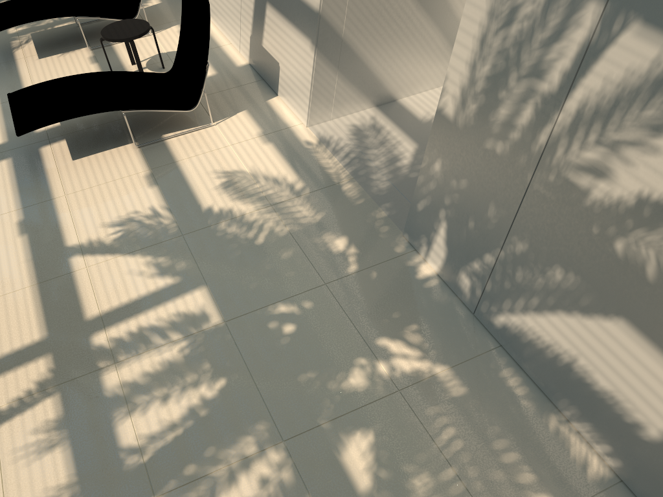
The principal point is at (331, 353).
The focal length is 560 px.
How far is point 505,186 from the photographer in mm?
3497

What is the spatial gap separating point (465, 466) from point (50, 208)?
14.2ft

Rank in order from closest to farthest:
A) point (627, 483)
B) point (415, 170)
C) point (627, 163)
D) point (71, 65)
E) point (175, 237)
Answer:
point (627, 163), point (627, 483), point (175, 237), point (415, 170), point (71, 65)

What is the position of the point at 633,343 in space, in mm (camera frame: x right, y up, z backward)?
(1573, 53, -2939)

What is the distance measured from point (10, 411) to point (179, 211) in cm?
224

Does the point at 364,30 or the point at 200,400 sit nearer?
the point at 200,400

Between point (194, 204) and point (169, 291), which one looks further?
point (194, 204)

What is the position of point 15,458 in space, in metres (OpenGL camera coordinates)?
(-1.98, -0.66, -3.54)

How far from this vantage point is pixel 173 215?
5.01 m

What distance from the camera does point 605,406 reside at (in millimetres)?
3196

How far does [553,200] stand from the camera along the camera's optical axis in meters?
3.20

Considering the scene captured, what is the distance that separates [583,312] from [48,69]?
7084mm

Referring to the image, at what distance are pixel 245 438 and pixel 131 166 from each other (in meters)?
3.42

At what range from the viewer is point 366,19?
5.29 meters

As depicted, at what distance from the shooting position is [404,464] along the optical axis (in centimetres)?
336

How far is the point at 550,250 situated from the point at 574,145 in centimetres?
59

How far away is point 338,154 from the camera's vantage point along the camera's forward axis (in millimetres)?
5466

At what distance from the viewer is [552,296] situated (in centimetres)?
336

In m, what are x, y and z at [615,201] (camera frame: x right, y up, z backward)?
(1.43, 0.77, -2.85)

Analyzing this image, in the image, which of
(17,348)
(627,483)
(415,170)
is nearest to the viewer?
(627,483)

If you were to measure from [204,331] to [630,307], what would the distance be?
274 cm

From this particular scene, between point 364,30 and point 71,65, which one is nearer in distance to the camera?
point 364,30

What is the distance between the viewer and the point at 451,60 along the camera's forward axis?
12.1ft
